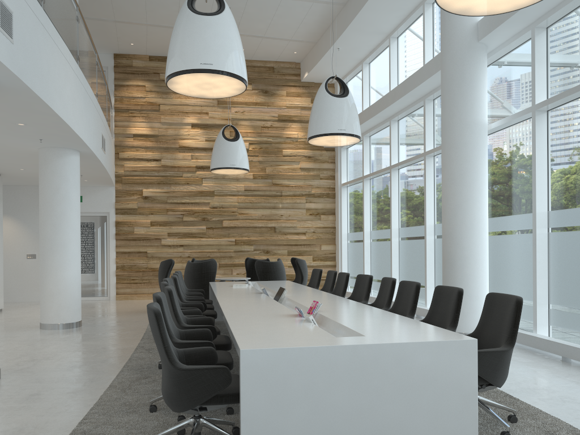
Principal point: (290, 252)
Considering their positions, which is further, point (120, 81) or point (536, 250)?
point (120, 81)

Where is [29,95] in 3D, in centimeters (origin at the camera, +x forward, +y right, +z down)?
(572, -296, -178)

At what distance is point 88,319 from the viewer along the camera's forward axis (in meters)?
9.78

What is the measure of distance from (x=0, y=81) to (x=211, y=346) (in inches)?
148

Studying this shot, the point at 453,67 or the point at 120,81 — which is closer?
the point at 453,67

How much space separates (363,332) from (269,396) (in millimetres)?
865

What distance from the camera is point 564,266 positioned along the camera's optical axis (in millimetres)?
6309

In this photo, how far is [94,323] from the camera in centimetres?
929

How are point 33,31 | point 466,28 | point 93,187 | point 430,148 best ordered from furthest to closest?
point 93,187 > point 430,148 > point 466,28 > point 33,31

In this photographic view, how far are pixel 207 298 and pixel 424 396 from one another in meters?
7.16

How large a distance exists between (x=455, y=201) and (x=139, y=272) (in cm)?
924

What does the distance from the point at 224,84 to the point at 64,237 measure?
4.74 meters

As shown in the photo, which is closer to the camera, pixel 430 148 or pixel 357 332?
pixel 357 332

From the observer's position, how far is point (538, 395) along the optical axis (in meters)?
4.47

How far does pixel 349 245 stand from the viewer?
14.2m

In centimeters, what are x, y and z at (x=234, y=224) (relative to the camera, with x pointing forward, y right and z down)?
(1410, -155, -78)

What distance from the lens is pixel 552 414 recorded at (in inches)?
156

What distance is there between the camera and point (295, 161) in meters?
14.4

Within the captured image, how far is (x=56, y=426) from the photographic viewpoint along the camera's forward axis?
379cm

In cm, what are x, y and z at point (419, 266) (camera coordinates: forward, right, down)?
(1031, 267, 29)

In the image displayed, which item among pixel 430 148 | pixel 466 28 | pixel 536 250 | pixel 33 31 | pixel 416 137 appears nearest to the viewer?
pixel 33 31

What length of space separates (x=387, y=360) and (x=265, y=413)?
0.80m

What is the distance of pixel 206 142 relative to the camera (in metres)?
14.0
